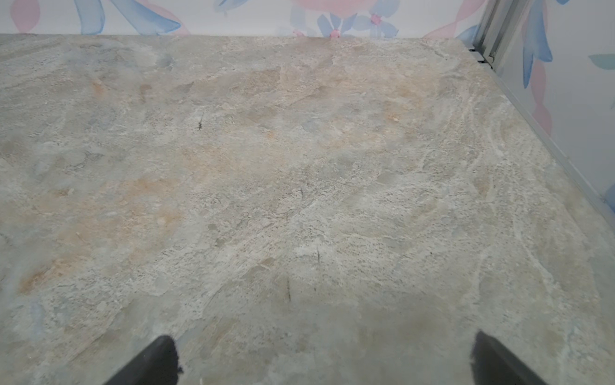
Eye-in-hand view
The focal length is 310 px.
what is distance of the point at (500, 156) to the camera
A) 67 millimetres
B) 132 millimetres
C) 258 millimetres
C) 258 millimetres

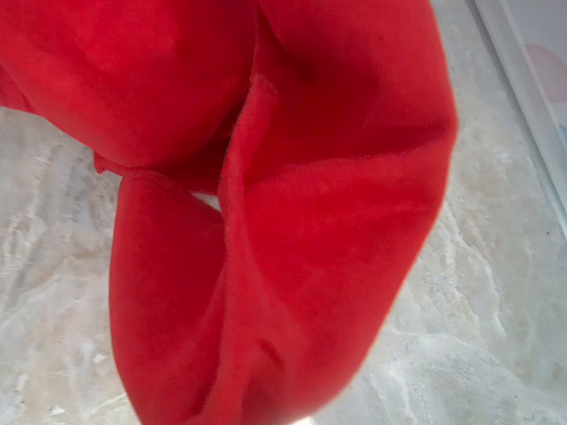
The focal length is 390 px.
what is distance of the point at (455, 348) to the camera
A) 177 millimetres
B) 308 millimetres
B) 308 millimetres

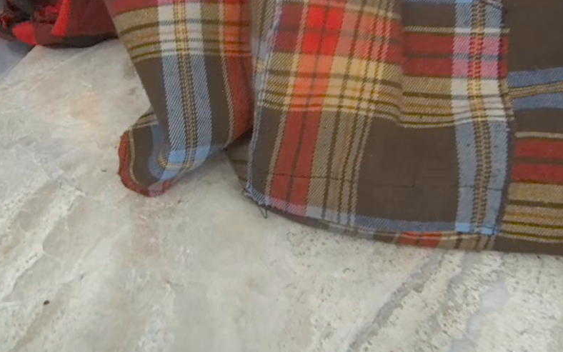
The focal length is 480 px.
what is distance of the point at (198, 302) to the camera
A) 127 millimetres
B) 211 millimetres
B) 211 millimetres

